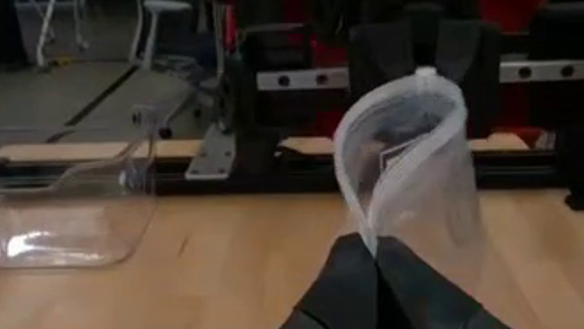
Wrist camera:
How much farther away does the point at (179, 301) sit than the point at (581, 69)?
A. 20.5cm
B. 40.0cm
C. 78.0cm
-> A. 20.5cm
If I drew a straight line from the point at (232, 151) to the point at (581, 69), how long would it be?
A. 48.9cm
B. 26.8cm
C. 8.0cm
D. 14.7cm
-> A. 48.9cm
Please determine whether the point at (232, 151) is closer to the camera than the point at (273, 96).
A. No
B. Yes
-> A. No
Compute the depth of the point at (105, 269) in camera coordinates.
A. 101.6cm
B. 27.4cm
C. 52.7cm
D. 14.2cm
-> C. 52.7cm
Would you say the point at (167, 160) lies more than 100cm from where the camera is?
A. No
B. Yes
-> A. No
